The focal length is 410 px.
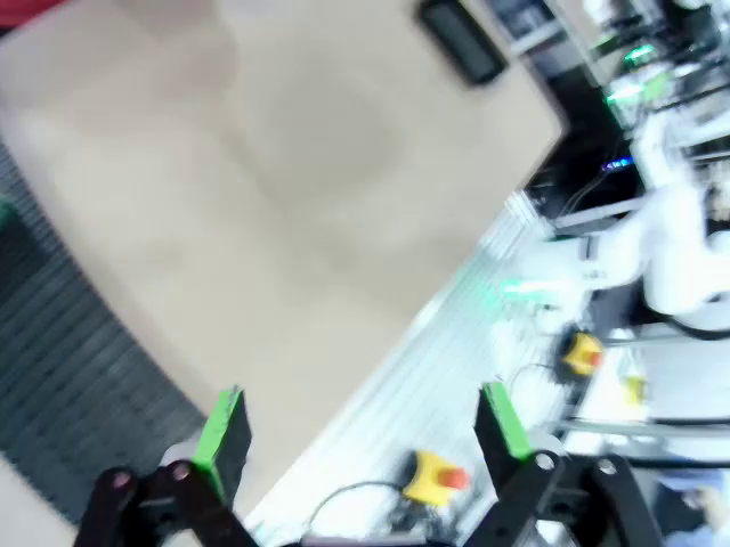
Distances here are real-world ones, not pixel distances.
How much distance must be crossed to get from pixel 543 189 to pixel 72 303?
2.087m

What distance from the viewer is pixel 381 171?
20.57 inches

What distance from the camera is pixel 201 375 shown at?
1.220ft

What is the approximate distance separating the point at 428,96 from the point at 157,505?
63.0 centimetres

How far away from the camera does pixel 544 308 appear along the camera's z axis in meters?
0.846

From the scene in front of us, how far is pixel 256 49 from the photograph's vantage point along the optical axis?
1.469 ft

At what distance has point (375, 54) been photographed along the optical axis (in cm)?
54.8

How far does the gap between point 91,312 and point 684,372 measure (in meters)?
2.967

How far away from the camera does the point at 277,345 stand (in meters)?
0.419

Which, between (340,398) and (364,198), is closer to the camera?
(340,398)

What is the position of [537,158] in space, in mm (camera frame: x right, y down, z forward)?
(336, -234, 731)

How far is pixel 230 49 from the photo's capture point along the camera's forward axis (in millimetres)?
429

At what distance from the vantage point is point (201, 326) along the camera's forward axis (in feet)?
1.243

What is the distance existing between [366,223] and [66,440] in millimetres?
403

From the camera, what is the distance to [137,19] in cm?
36.8

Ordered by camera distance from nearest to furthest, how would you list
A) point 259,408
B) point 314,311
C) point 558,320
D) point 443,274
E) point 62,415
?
point 62,415, point 259,408, point 314,311, point 443,274, point 558,320

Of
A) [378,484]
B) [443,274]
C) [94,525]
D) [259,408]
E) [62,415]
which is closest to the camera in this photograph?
[94,525]

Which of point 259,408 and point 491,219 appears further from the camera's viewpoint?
point 491,219

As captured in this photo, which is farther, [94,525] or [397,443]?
[397,443]

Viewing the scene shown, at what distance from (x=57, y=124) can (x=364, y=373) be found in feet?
1.440

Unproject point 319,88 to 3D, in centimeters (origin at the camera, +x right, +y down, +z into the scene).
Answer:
(-5.7, -24.5, 48.9)

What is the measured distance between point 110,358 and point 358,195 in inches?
13.17

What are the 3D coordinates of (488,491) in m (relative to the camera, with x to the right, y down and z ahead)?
(0.255, 0.436, 0.747)
